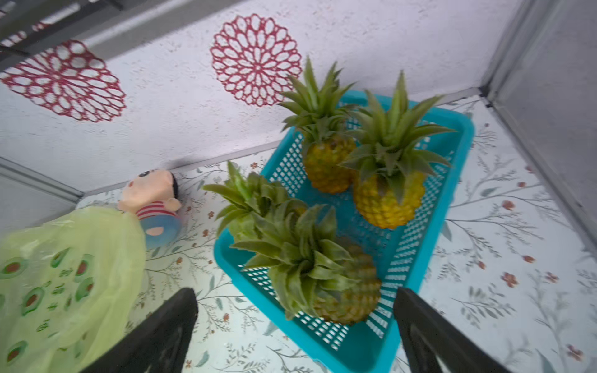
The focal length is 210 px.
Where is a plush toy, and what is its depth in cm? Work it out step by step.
Position in the image: (150, 193)
Edge pixels: (135, 177), (176, 235)
Apparent size = √((176 - 135)² + (235 - 177)²) = 71 px
True size ≈ 15.0 cm
Distance from the camera = focal length · true size / apparent size = 210 · 15.0 / 71 = 44.4 cm
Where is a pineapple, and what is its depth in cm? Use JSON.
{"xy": [405, 166], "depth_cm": 21.8}
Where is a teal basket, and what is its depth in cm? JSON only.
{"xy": [359, 347], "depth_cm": 23.8}
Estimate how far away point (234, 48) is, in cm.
37.9
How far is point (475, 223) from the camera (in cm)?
32.4
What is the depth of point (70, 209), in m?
0.683
